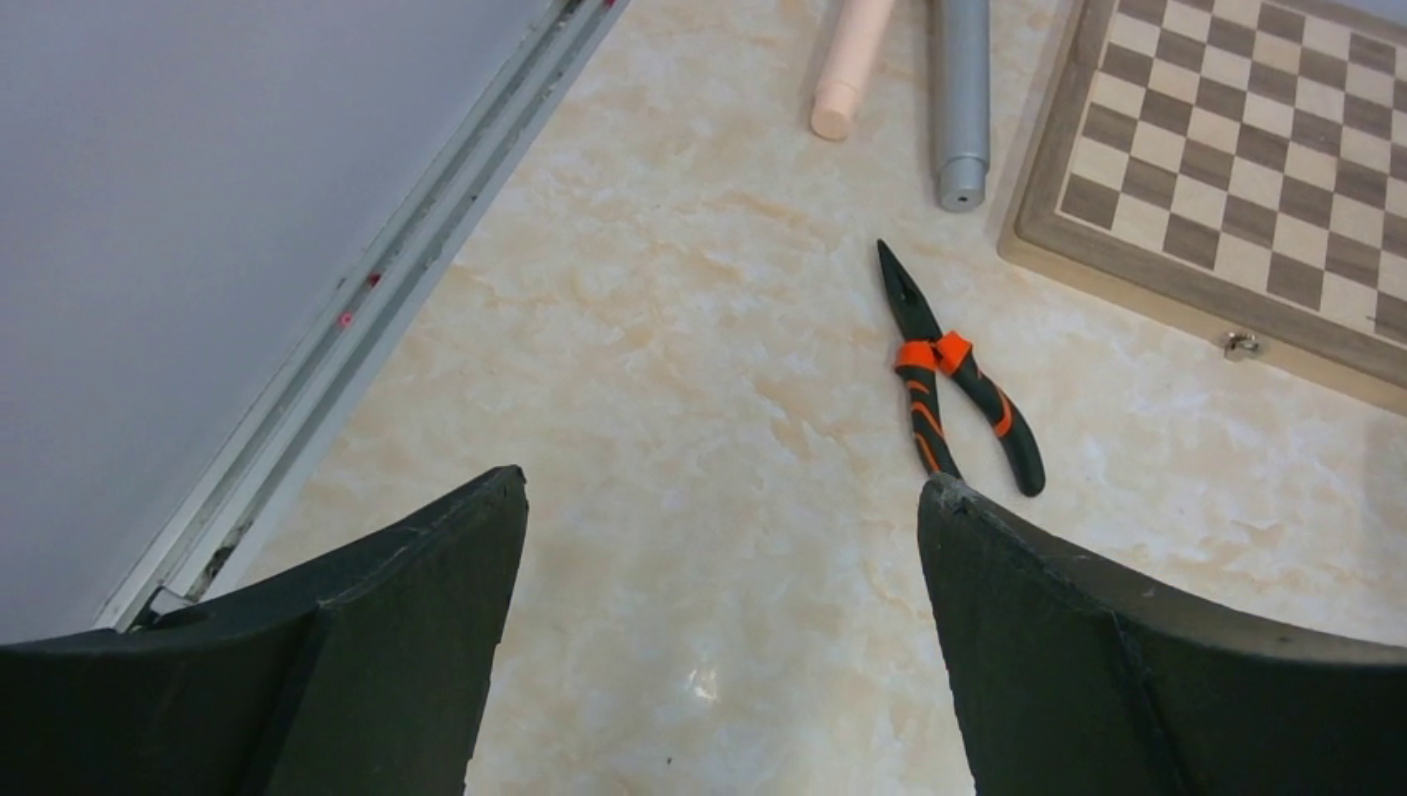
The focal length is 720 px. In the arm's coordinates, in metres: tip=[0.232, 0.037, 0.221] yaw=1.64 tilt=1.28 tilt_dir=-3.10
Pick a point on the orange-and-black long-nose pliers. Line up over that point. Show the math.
Orange-and-black long-nose pliers: pixel (934, 352)
Where the gripper would land: (681, 612)
Error right in the image: about 0.135 m
Error up in the image: about 0.134 m
Image right, in the arm's axes = (cos(yaw), sin(yaw)) = (cos(1.64), sin(1.64)) = (-0.069, 0.998)
Image up, in the arm's axes = (-sin(yaw), cos(yaw)) = (-0.998, -0.069)
Move = error right * image right + error up * image up = 0.135 * (-0.069, 0.998) + 0.134 * (-0.998, -0.069) = (-0.143, 0.125) m
New position = tip + move = (0.232, 0.037) + (-0.143, 0.125) = (0.089, 0.162) m
Distance to move = sqrt((-0.143)^2 + 0.125^2) = 0.190 m
Lined up to begin with (within 0.02 m)? 0.190 >= 0.02, so no
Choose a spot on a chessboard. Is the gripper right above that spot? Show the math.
Chessboard: pixel (1208, 206)
Where the gripper would land: (681, 612)
Error right in the image: about 0.308 m
Error up in the image: about 0.229 m
Image right, in the arm's axes = (cos(yaw), sin(yaw)) = (cos(1.64), sin(1.64)) = (-0.069, 0.998)
Image up, in the arm's axes = (-sin(yaw), cos(yaw)) = (-0.998, -0.069)
Move = error right * image right + error up * image up = 0.308 * (-0.069, 0.998) + 0.229 * (-0.998, -0.069) = (-0.250, 0.292) m
New position = tip + move = (0.232, 0.037) + (-0.250, 0.292) = (-0.018, 0.329) m
Distance to move = sqrt((-0.250)^2 + 0.292^2) = 0.384 m
Lined up (within 0.02 m)? 0.384 >= 0.02, so no
